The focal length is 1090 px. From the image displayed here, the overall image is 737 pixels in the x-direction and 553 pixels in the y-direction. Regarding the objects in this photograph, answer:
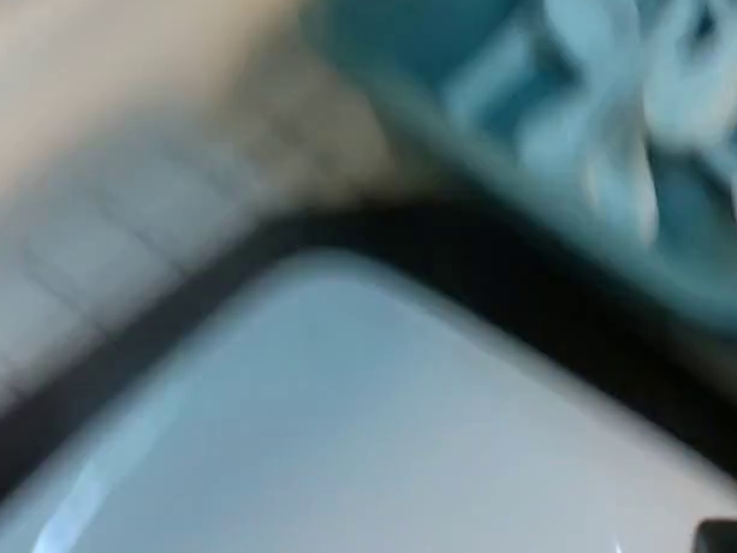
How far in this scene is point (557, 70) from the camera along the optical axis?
20.41 inches

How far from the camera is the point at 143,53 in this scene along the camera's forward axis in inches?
16.24

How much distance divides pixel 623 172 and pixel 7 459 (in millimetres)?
276

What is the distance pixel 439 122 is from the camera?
0.401m

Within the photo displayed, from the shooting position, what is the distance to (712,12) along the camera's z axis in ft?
1.736

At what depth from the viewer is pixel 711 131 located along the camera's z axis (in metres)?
0.490

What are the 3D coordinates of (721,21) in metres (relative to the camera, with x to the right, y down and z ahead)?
(0.173, -0.126, 0.525)

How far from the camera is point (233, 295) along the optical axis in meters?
0.450

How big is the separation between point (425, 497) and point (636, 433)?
0.084 metres

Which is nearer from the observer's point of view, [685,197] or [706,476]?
[706,476]

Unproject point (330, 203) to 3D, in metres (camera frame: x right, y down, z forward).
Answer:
(-0.017, -0.032, 0.484)

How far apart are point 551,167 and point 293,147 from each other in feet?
0.383

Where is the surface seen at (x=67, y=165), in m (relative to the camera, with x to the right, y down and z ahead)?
(-0.112, -0.042, 0.431)

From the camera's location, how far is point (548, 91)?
513 mm

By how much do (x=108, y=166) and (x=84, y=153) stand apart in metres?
0.028

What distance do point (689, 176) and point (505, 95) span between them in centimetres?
9.4

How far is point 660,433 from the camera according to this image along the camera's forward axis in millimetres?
413

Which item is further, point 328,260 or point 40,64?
point 328,260

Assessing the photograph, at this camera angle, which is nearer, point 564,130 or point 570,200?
point 570,200

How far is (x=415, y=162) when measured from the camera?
44.7 cm

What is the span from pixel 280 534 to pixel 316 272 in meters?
0.111
